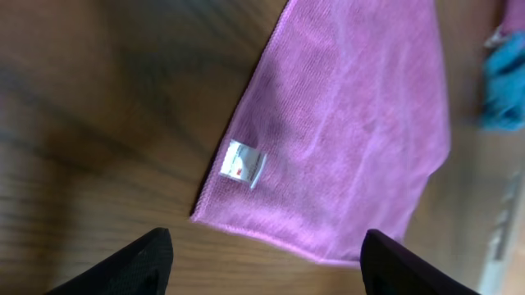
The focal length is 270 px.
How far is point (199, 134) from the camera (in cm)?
15.1
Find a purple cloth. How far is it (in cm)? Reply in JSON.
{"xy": [341, 111], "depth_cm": 22.7}
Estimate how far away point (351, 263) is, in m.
0.29
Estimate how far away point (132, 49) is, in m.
0.12
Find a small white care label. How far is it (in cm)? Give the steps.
Location: (244, 160)
Opposite edges: (235, 179), (250, 147)
Size in the image = sqrt((250 - 235)^2 + (179 - 147)^2) = 35 px
True size: about 2.3 cm
Distance = focal length * true size / size in the image = 270 * 2.3 / 35 = 17.7 cm
